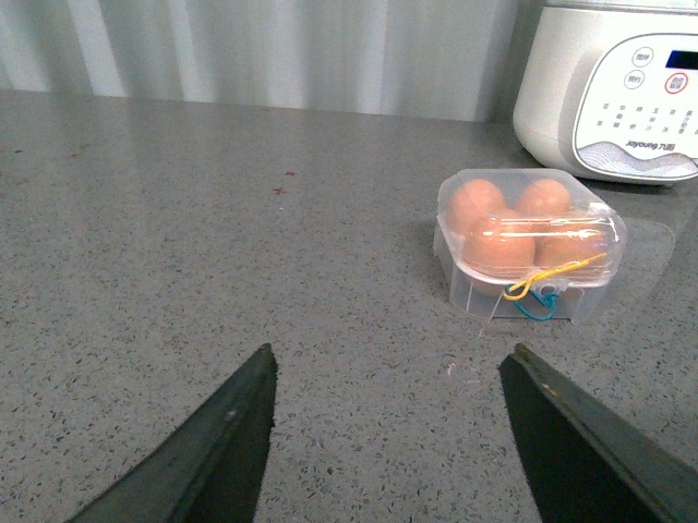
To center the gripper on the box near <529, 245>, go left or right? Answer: To center on the box, the arm must translate right.
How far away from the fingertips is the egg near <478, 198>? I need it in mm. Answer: From the end effector fingertips to the egg near <478, 198> it is 215 mm.
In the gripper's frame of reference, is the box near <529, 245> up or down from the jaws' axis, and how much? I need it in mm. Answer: The up/down move of the end effector in its own frame that lines it up with the box near <529, 245> is 45 mm down.
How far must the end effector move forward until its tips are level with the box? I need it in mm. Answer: Projected onto the approach axis, the distance from the fingertips to the box comes to 146 mm.
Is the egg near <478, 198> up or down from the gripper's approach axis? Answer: For pointing at the egg near <478, 198>, the required vertical shift in the gripper's frame is down.
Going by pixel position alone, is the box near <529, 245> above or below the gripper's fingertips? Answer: The box near <529, 245> appears above the gripper's fingertips in the photo.
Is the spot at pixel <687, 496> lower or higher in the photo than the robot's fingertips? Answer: The spot at pixel <687, 496> is lower in the photo.
